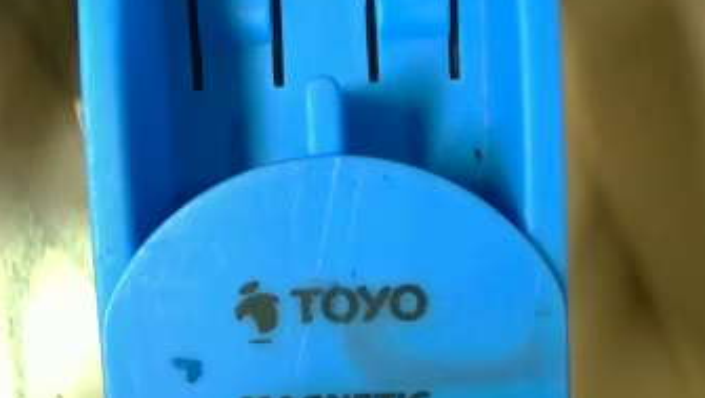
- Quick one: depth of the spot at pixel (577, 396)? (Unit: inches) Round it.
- 10 in
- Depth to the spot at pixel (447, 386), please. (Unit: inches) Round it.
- 3 in
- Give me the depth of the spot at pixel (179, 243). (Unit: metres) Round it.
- 0.07 m
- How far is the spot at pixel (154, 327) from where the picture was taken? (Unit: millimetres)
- 71 mm
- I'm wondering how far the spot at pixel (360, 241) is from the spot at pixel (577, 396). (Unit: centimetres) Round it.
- 20 cm
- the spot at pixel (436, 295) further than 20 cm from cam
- No
